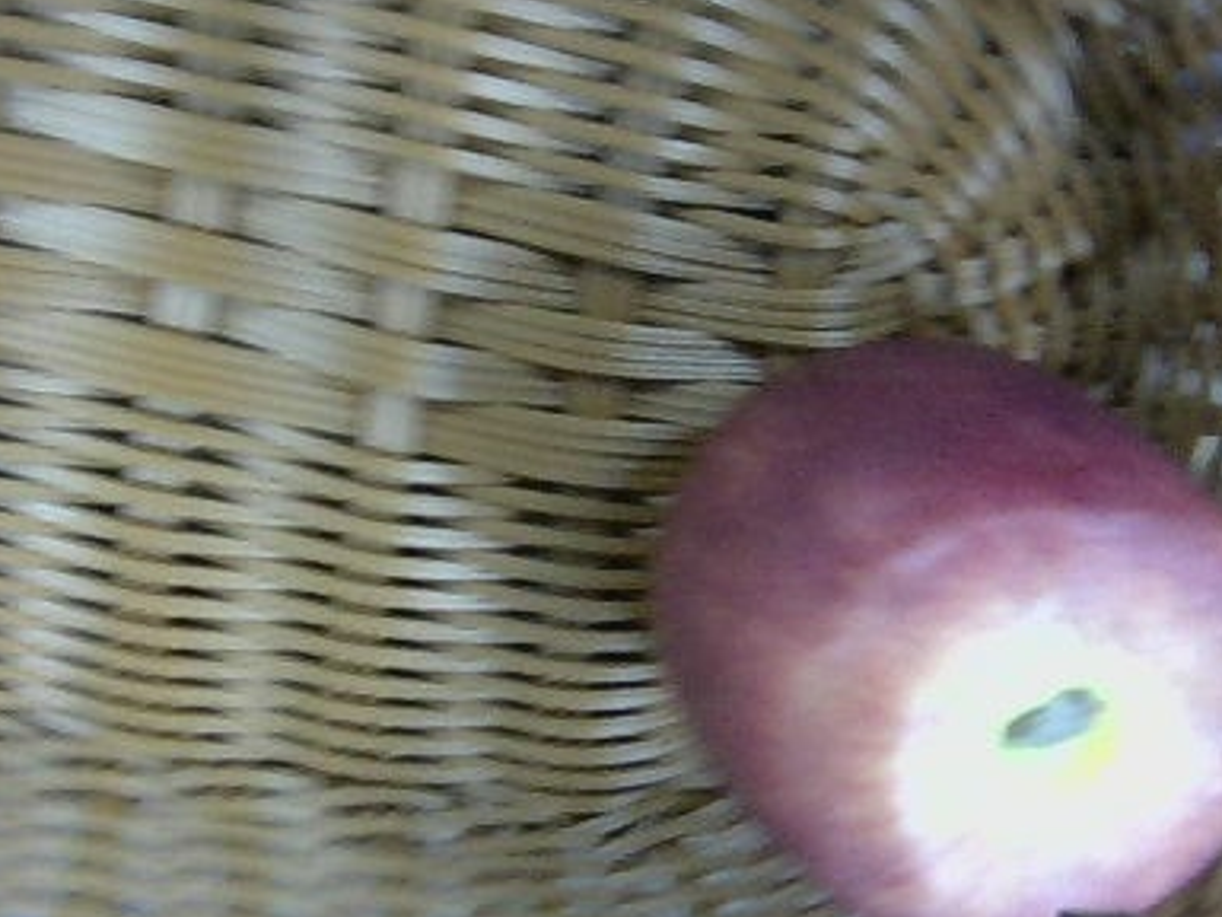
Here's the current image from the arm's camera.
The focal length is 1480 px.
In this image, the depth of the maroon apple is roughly 172 mm.
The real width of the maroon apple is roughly 83 mm.
